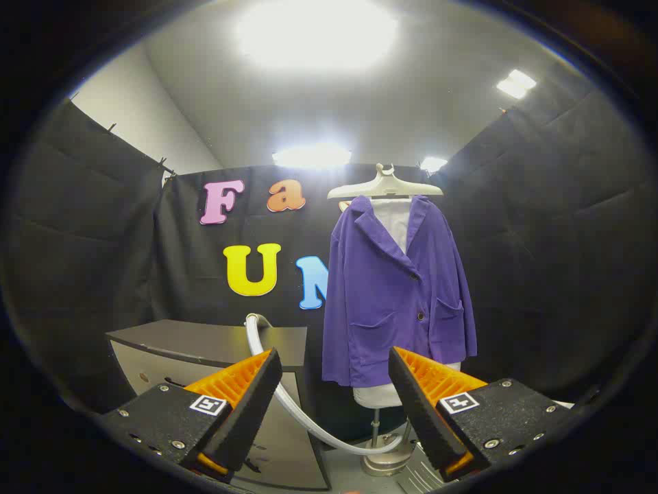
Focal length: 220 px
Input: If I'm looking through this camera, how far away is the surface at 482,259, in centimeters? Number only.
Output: 89.8
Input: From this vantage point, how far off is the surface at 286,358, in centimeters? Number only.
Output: 38.4
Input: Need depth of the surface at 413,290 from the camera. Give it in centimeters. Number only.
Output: 54.2
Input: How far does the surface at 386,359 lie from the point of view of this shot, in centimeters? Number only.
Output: 49.6
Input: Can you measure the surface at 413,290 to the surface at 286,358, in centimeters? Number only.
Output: 36.4
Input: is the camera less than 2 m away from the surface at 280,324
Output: yep
